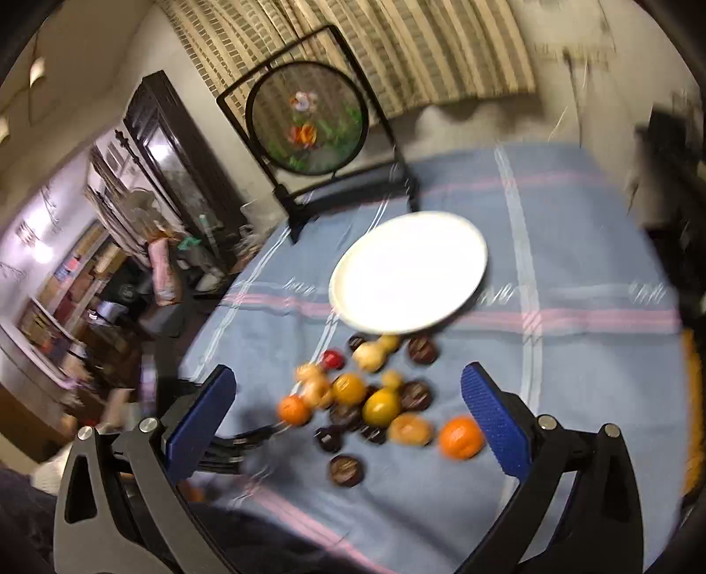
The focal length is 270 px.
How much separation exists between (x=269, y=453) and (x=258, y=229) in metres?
1.275

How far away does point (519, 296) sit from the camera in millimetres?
309

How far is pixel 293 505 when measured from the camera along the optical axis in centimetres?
24.8

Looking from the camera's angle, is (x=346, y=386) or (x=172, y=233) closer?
(x=346, y=386)

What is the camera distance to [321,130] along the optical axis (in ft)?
1.776

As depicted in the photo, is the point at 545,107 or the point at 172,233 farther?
the point at 172,233

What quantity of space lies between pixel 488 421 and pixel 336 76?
1.976ft

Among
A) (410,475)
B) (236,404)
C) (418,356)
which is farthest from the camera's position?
(236,404)

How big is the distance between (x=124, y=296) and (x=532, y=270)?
179.03 inches

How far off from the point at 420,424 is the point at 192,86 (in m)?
1.910

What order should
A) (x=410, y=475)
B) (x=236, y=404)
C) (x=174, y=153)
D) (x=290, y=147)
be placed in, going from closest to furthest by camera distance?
(x=410, y=475), (x=236, y=404), (x=290, y=147), (x=174, y=153)

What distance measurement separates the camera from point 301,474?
0.279 m

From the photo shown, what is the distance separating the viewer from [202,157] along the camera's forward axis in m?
1.393

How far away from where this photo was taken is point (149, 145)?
1.354 metres

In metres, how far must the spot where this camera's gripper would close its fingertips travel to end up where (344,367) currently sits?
0.265

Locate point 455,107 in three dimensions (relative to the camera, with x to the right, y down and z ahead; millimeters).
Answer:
(441, -759, 889)

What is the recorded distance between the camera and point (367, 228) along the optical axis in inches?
23.57

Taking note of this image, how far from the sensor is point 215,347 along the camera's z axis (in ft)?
1.818

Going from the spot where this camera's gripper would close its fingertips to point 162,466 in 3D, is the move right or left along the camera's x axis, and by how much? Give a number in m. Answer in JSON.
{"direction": "left", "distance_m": 0.053}

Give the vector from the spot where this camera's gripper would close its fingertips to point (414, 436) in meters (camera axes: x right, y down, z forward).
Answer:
(0.062, 0.109, 0.105)

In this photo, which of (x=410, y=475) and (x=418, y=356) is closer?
(x=410, y=475)

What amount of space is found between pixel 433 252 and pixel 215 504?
54.2cm

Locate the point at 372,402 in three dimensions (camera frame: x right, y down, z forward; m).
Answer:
(0.024, 0.124, 0.277)

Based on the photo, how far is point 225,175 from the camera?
5.159ft

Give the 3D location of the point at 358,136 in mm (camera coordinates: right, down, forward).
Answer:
(19, -335, 533)

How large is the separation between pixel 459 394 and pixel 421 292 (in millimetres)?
172

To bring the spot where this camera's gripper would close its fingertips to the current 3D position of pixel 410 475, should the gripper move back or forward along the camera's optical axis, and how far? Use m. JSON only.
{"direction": "forward", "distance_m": 0.103}
